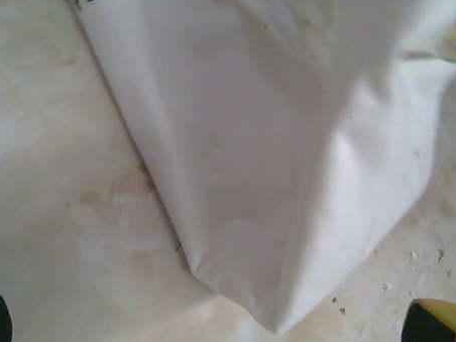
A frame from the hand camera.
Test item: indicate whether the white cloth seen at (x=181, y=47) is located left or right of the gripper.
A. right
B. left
B. left
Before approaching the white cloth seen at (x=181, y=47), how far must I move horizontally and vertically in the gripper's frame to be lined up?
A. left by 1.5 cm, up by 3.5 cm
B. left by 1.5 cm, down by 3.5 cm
A. left by 1.5 cm, up by 3.5 cm
